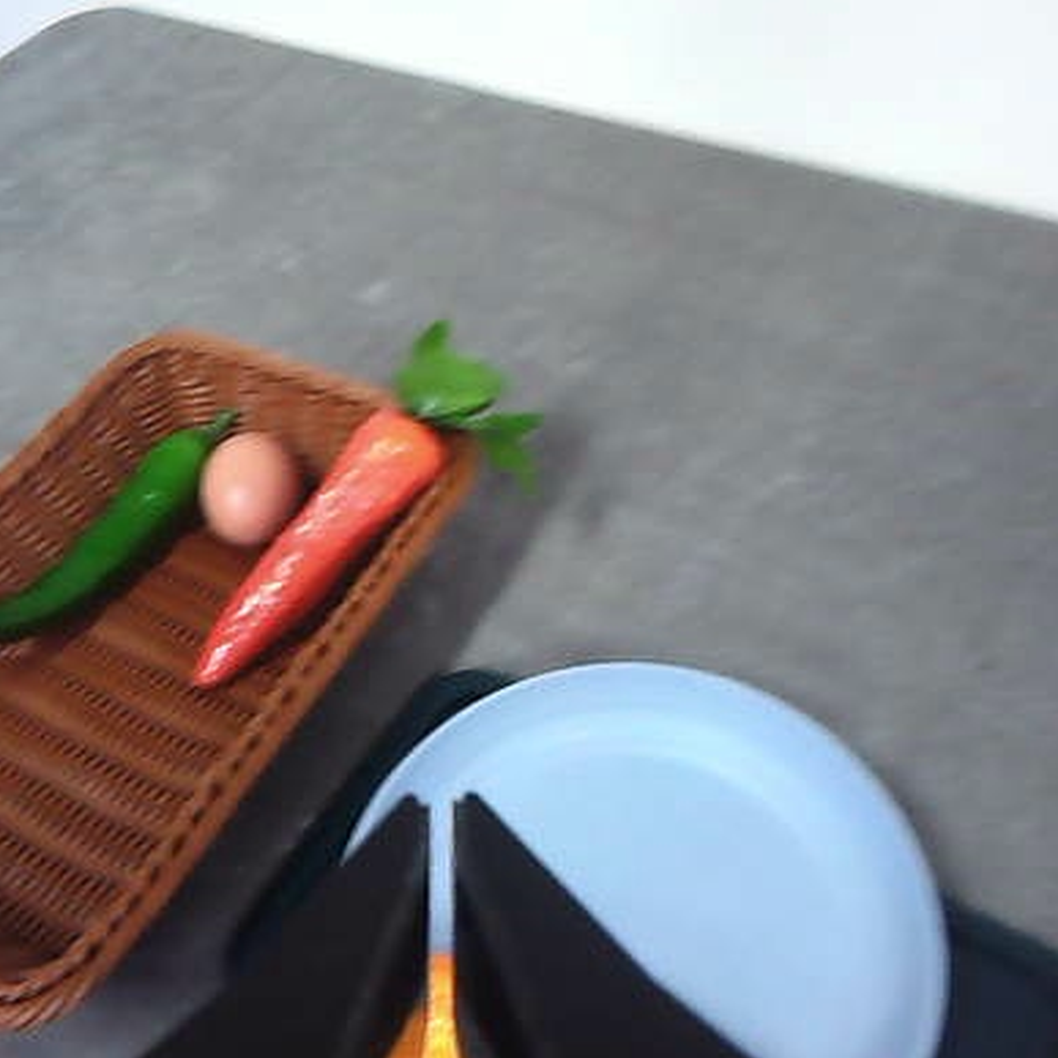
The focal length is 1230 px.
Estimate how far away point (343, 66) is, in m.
0.882
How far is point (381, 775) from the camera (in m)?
0.494
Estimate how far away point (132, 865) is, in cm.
47.3
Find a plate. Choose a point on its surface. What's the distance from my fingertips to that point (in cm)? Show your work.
Where the fingertips would meet: at (444, 830), depth ≈ 12.3 cm
Plate: at (720, 832), depth ≈ 45.3 cm
Forward = object depth - fingertip depth = 45.3 - 12.3 = 33.0 cm
Right of the fingertips ≈ 10.4 cm
Down from the fingertips ≈ 8.0 cm
Straight-line distance = √(forward² + right² + down²) = √(33.0² + 10.4² + 8.0²) = 35.5 cm
